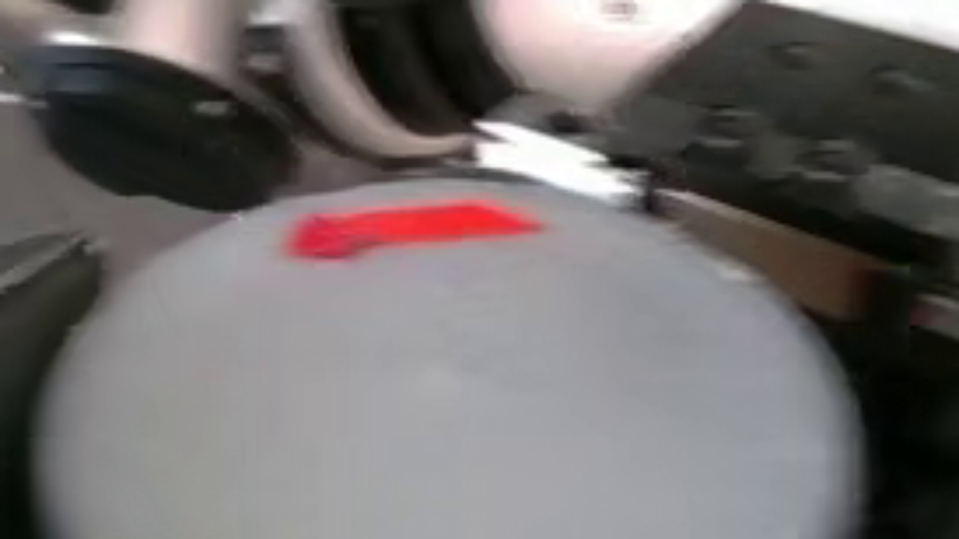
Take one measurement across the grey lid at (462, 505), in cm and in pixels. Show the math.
Physical size ~ 4.7 cm
Opposite edges: (40, 505), (855, 505)
Size in the image = 855 - 40 = 815 px
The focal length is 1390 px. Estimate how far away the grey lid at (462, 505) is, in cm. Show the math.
Depth = focal length * physical size / size in the image = 1390 * 4.7 / 815 = 8.0 cm
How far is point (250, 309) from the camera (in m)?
0.090
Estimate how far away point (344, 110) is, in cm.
27.6
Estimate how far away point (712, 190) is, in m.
0.126
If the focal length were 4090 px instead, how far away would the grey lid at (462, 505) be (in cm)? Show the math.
Depth = focal length * physical size / size in the image = 4090 * 4.7 / 815 = 23.6 cm
